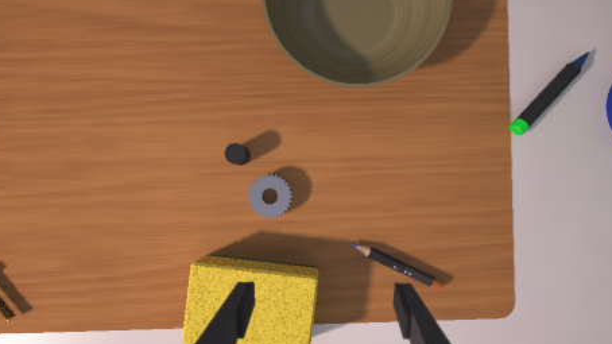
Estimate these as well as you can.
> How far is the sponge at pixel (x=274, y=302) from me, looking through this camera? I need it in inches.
About 11.6 inches.
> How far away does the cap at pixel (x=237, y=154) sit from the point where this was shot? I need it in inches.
About 12.5 inches.
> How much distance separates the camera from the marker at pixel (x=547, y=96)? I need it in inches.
About 12.4 inches.
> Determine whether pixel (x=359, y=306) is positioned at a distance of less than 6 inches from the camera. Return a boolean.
False
